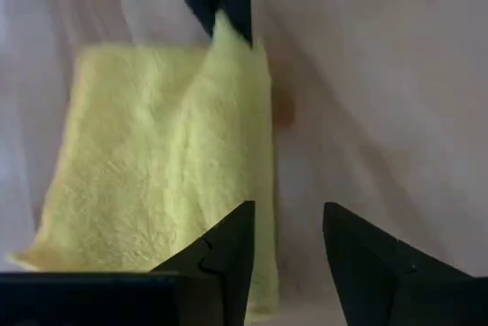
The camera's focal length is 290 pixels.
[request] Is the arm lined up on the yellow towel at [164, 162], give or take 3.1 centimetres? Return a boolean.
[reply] False
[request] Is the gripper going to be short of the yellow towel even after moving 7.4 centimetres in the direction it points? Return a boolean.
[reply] False
